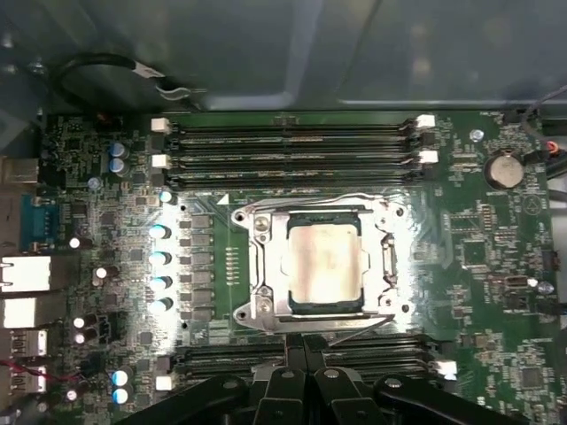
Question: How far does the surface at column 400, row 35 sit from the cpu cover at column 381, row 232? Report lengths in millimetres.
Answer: 103 millimetres

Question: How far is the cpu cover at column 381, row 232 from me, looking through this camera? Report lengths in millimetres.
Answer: 202 millimetres

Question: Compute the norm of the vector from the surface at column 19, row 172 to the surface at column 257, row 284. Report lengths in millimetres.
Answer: 133 millimetres

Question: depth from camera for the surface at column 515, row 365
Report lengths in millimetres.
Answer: 204 millimetres

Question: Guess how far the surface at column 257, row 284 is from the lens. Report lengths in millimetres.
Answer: 195 millimetres

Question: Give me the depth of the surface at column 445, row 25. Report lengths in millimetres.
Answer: 136 millimetres

